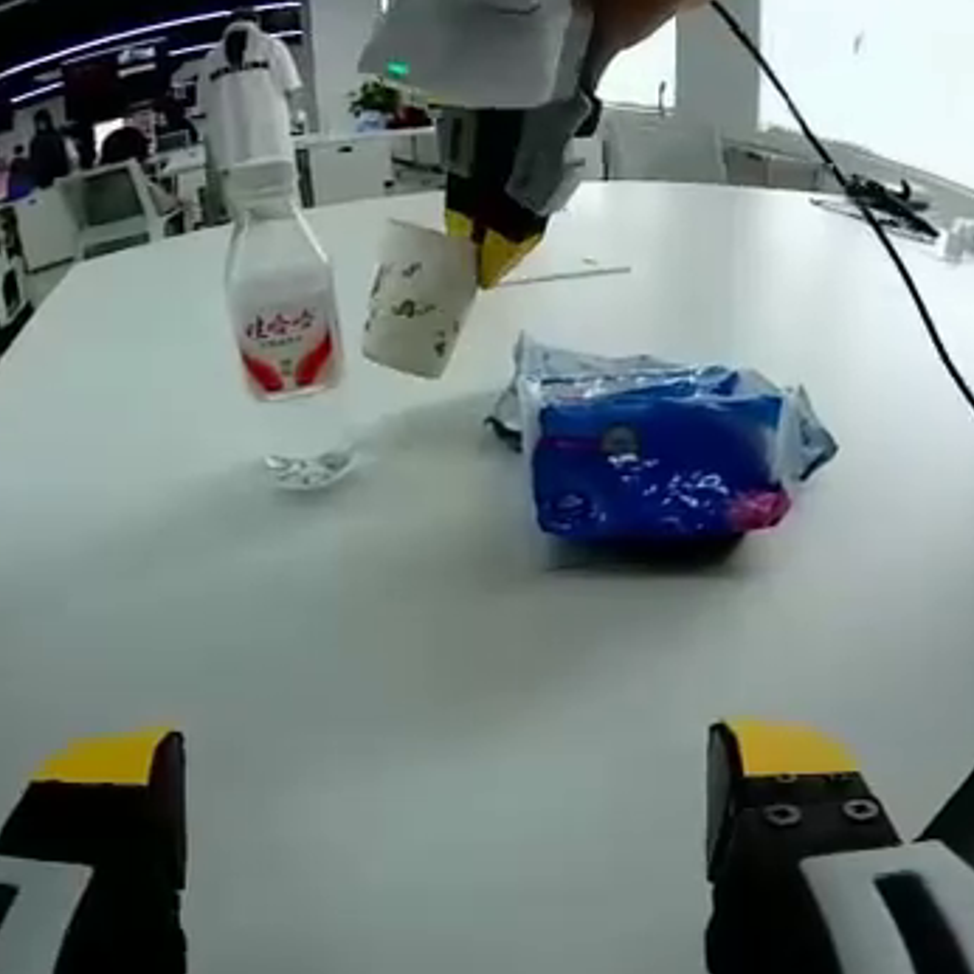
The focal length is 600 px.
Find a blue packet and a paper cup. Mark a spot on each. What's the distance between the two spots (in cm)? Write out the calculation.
Blue packet: at (660, 451), depth ≈ 28.2 cm
Paper cup: at (418, 302), depth ≈ 31.1 cm
Gap in the image plane ≈ 14.6 cm
Depth gap = 31.1 − 28.2 = 2.9 cm
Distance = √(gap in the image plane² + depth gap²) = √(14.6² + 2.9²) = 14.9 cm
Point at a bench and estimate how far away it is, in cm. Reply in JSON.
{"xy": [372, 733], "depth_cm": 20.6}
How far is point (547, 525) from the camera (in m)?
0.264
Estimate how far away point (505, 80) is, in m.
0.168
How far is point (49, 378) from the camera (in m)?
0.491
